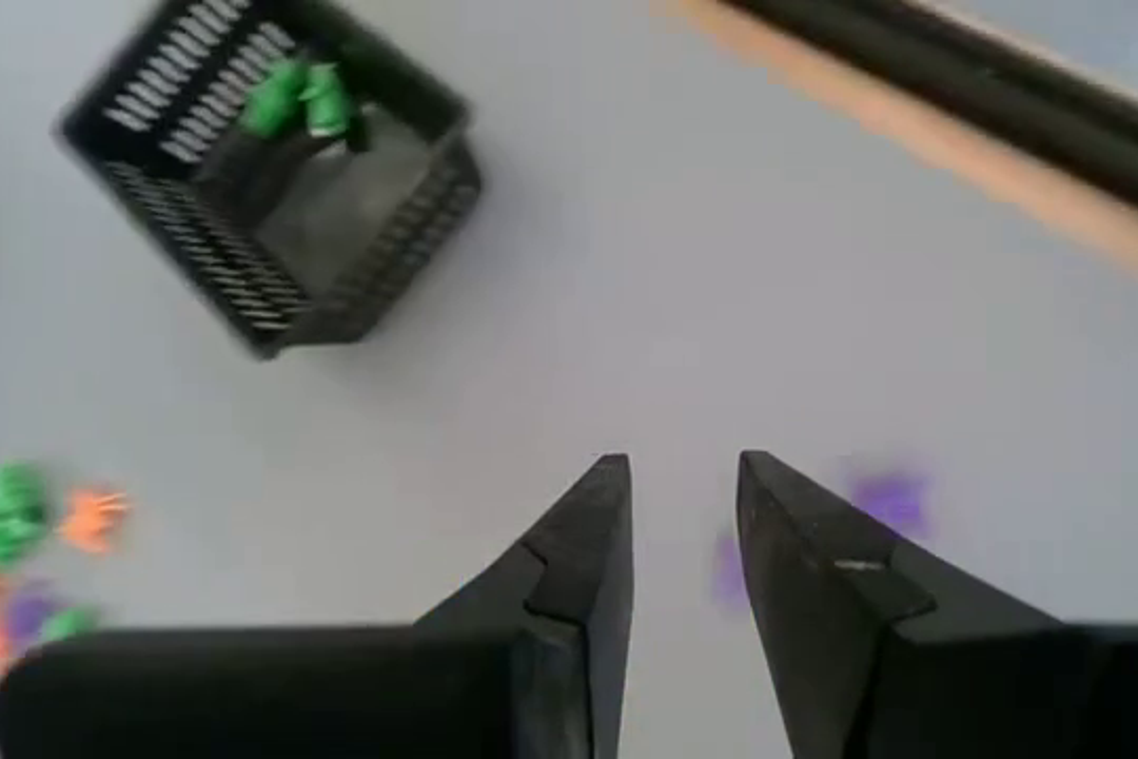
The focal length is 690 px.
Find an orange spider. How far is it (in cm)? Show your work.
Position in the image: (93, 519)
Edge pixels: (84, 548), (101, 493)
Size in pixels = √((101 − 84)² + (548 − 493)²) = 58 px
Actual size ≈ 2.4 cm
Depth = focal length × actual size / size in pixels = 690 × 2.4 / 58 = 28.6 cm
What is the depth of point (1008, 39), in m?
0.236
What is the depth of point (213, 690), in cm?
3.5
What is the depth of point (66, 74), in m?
0.359
